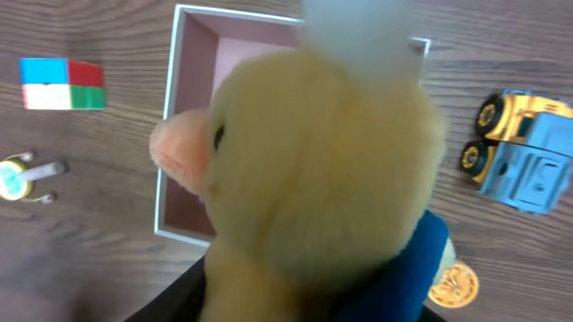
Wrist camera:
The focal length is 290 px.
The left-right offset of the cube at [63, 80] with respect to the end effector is 22.3 centimeters left.
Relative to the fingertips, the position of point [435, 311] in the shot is lower.
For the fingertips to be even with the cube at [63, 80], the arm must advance 22.2 centimeters.
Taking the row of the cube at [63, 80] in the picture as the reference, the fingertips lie below it.
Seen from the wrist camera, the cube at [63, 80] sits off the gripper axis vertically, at 2.3 centimeters up.
